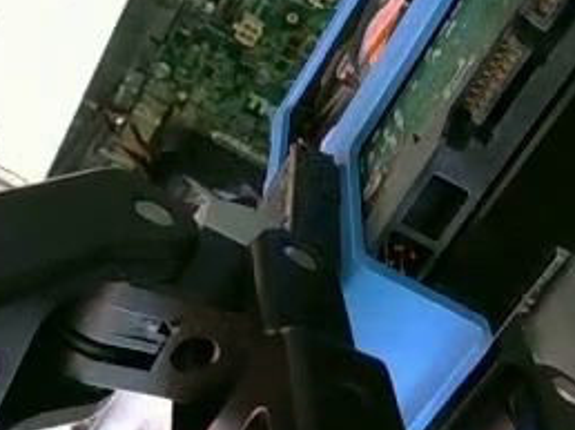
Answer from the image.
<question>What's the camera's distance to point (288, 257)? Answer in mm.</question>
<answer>115</answer>
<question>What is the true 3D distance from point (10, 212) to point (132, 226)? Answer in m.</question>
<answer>0.014</answer>
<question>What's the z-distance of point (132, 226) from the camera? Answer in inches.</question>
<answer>4.1</answer>
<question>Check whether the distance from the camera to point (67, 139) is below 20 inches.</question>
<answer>yes</answer>
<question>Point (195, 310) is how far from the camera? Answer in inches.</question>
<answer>4.1</answer>
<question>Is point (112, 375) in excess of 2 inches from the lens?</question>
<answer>yes</answer>
